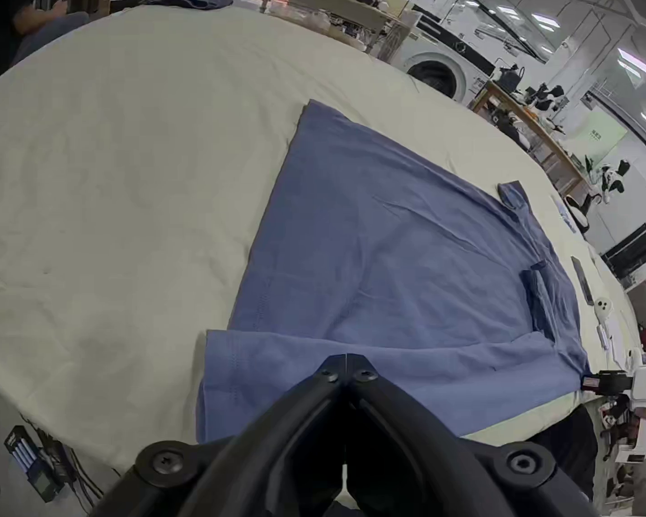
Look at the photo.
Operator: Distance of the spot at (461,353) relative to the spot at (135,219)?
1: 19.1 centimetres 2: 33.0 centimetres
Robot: 2
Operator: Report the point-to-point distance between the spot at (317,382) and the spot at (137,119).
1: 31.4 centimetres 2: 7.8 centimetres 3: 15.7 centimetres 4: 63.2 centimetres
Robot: 1
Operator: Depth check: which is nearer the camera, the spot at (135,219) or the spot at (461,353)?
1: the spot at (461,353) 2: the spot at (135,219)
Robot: 2
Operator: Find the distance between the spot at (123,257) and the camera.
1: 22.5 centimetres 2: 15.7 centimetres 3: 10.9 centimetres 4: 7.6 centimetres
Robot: 2
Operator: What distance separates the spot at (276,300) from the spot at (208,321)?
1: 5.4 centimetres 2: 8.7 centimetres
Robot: 1
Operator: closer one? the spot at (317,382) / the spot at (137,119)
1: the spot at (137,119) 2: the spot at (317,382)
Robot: 2
